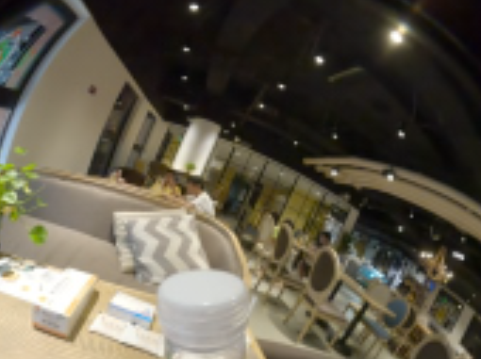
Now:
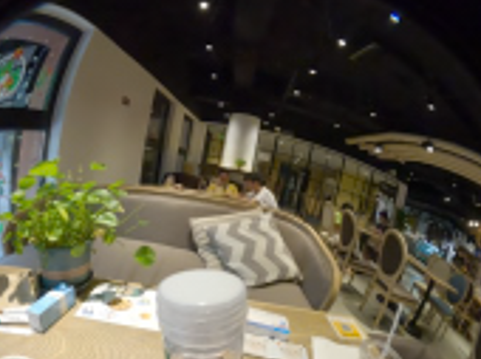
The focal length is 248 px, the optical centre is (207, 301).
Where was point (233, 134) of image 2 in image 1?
[190, 137]
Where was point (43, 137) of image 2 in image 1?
[7, 115]
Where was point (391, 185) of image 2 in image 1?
[342, 208]
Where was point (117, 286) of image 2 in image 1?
[14, 261]
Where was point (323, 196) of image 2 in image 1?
[269, 211]
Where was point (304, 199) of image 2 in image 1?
[248, 211]
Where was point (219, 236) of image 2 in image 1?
[136, 230]
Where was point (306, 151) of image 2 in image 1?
[261, 165]
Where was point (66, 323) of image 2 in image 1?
out of view
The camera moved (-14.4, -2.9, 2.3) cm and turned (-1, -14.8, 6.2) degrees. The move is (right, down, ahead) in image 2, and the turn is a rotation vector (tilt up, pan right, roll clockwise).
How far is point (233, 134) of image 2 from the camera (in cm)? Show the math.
Match in image 1: (190, 137)
Lens distortion: too large to triangulate
Depth ≈ 414.7 cm
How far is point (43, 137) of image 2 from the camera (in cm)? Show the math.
Match in image 1: (7, 115)
Lens distortion: too large to triangulate
Depth ≈ 117.4 cm
